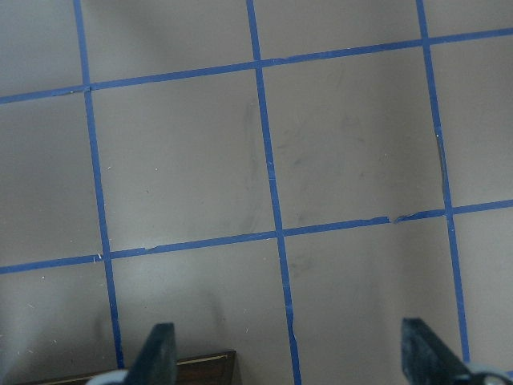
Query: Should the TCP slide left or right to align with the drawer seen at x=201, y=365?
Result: left
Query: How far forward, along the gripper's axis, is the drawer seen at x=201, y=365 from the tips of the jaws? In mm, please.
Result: 316 mm
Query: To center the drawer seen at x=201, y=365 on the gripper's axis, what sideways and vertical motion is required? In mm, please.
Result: left by 90 mm; down by 206 mm
